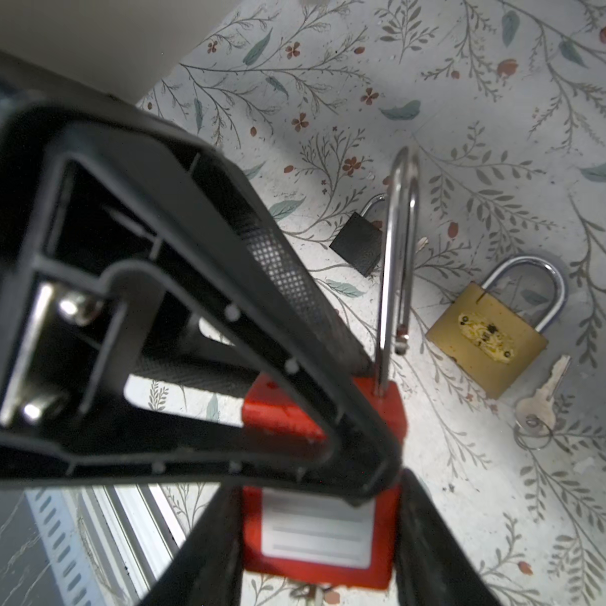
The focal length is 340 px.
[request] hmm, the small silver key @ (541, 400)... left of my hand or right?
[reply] Right
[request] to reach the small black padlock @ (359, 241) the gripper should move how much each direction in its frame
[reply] 1.1 in right; 0.7 in up; 5.9 in forward
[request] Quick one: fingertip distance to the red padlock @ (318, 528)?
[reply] 0.6 in
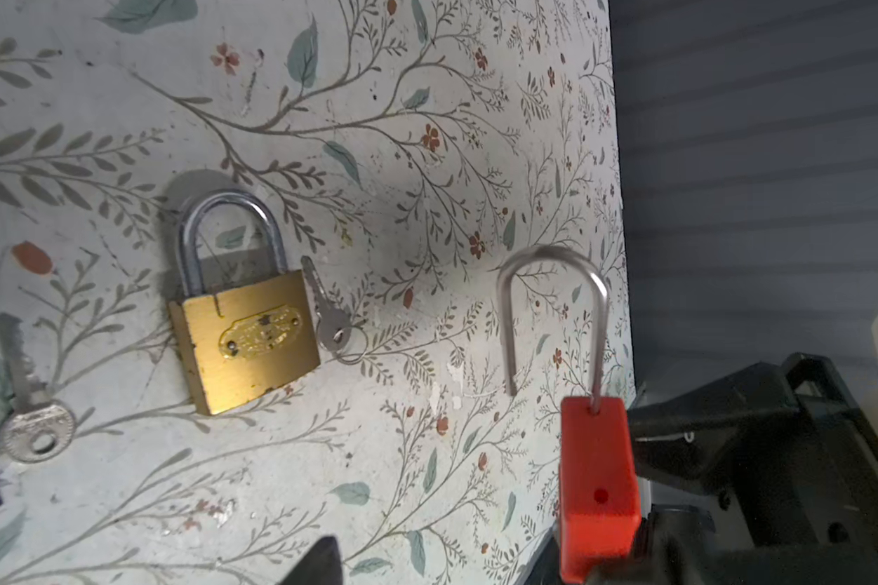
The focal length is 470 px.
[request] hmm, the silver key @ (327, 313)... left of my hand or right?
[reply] Left
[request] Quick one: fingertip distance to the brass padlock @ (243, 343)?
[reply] 4.9 in
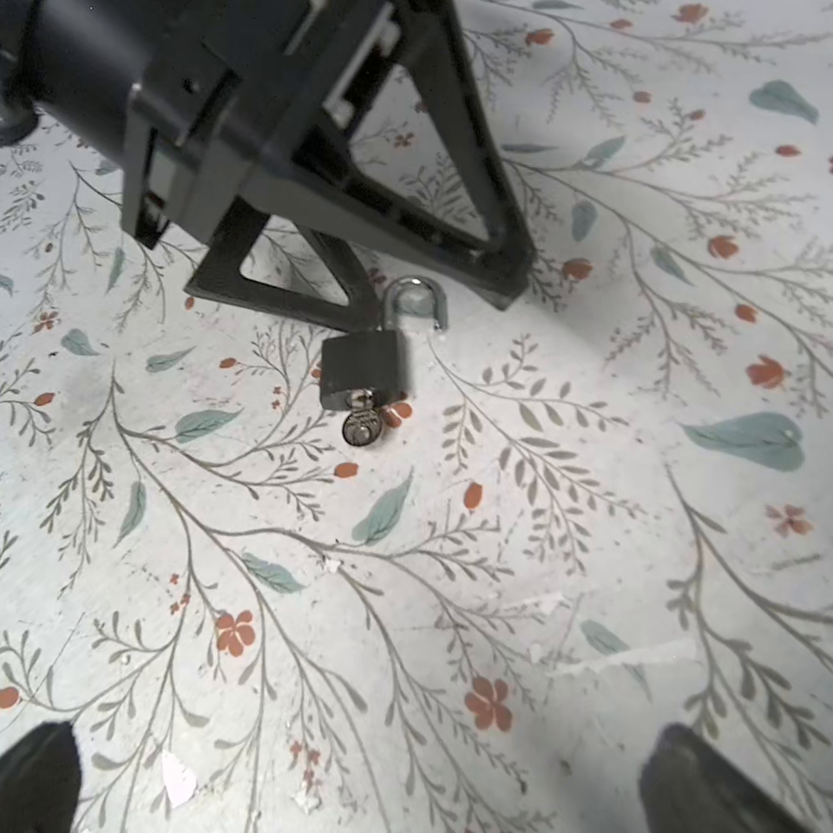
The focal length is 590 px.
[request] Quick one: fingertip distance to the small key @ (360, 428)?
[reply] 5.5 in
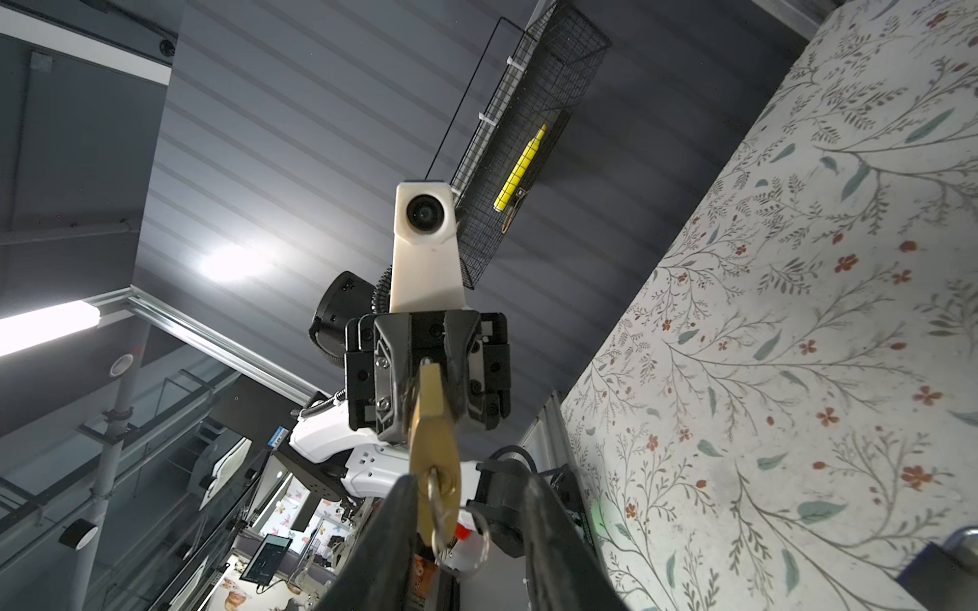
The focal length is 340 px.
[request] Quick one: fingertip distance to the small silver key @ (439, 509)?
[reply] 0.9 in
